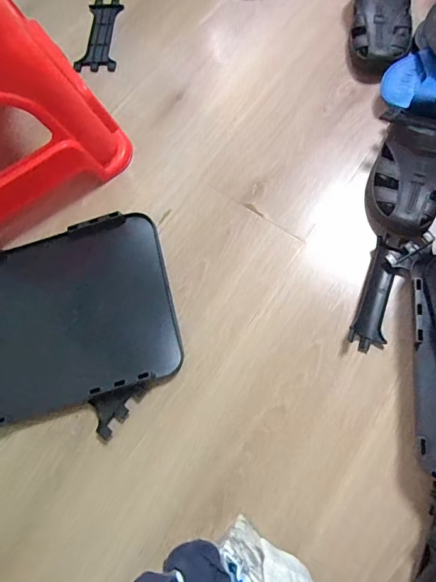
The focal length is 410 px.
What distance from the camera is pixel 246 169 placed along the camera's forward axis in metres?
0.611

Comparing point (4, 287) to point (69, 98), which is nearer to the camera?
point (69, 98)

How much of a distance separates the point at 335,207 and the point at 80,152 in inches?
14.50

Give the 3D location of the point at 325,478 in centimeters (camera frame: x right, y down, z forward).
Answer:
(13.0, 21.9, 48.8)

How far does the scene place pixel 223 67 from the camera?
0.670 m

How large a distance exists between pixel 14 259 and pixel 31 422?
0.735 feet

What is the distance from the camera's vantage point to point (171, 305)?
0.577m

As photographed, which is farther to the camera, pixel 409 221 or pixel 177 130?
pixel 177 130

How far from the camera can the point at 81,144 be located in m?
0.579

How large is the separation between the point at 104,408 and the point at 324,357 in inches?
11.21

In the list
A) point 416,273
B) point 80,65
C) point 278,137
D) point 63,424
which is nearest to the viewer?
point 416,273

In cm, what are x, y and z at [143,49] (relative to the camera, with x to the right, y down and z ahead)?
(-12.6, -42.2, 70.2)

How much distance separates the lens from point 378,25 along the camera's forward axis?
581mm

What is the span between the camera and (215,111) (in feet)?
2.126

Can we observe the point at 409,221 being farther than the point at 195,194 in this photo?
No

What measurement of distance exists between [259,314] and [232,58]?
1.451 ft

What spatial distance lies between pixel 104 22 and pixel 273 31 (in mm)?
298

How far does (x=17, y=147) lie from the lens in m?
0.680

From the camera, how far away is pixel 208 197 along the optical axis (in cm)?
60.4

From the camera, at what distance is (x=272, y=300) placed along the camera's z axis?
0.556 meters

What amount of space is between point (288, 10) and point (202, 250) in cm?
45.3

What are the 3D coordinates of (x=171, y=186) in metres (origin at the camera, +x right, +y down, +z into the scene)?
(-0.066, -0.159, 0.619)

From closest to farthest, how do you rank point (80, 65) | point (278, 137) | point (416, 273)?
point (416, 273) < point (278, 137) < point (80, 65)
